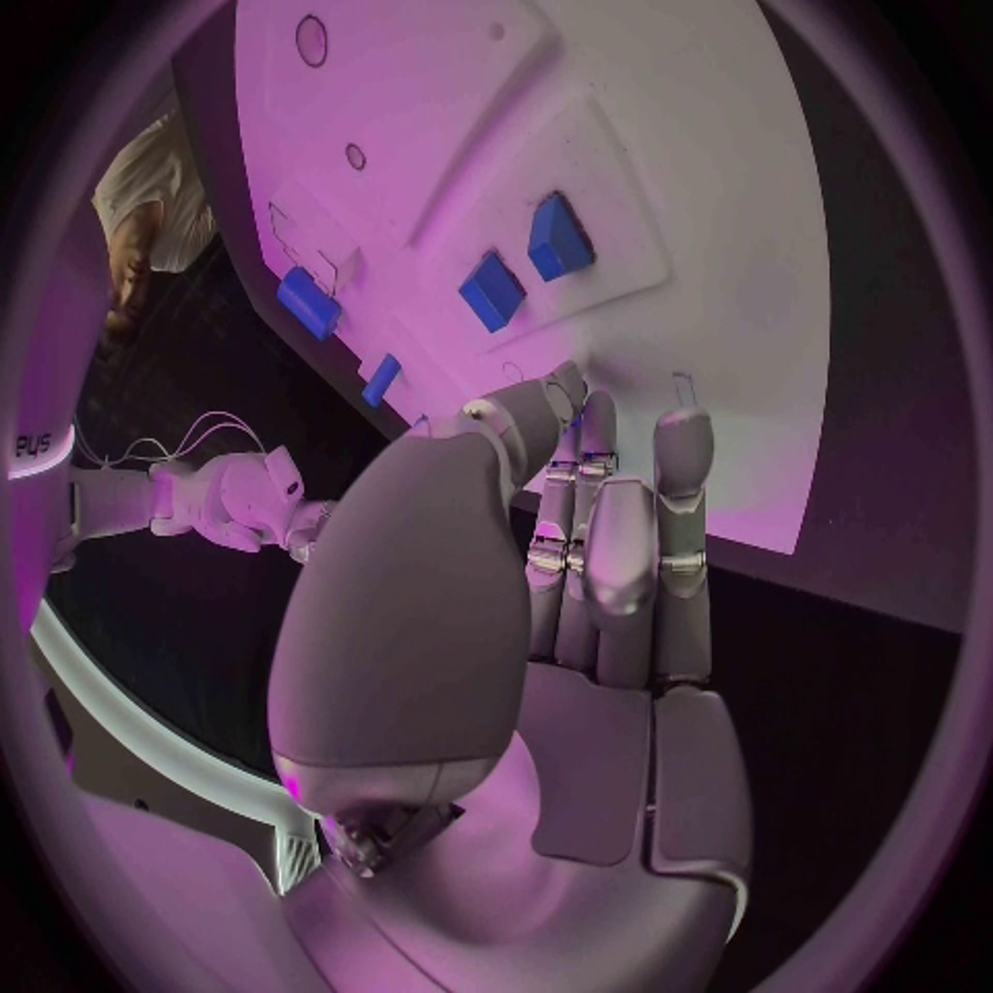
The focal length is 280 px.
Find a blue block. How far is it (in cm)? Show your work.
Location: (491, 290)
Endpoints: (474, 270), (511, 315)
Apparent span = √((511 - 474)² + (315 - 270)²) = 58 px
Physical span ≈ 2.0 cm
Depth = focal length × physical span / apparent span = 280 × 2.0 / 58 = 9.7 cm
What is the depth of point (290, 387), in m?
0.601
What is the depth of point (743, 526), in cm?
14.5
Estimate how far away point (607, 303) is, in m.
0.095
